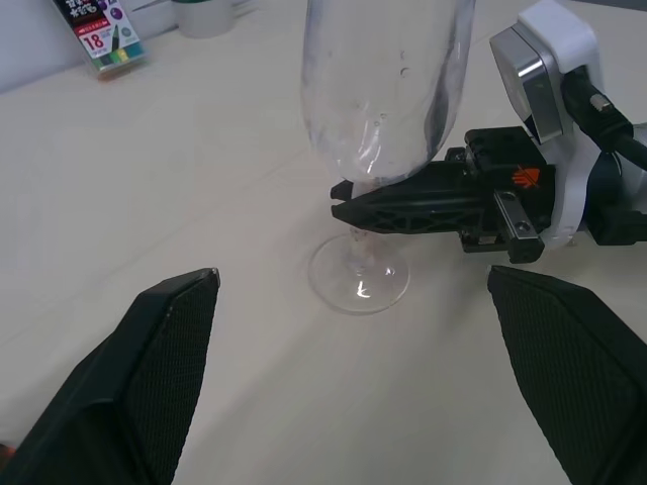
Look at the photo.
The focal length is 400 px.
1. Is point (x=519, y=75) nearer than 0.2 m to the camera or not?
yep
2. How far does the camera sit from point (x=173, y=353)? A rough figure will do.
approx. 0.07 m
3. Find the distance between point (x=87, y=18) and the camera. A rough figure will do.
approx. 0.49 m
4. Distance of point (x=87, y=18) relative to point (x=173, y=353)? A rough figure will do.
approx. 0.58 m
5. Which is further off, point (x=378, y=260) or point (x=535, y=308)?
point (x=378, y=260)
6. what is distance of point (x=583, y=348) to the camera
A rough figure will do.
approx. 0.07 m
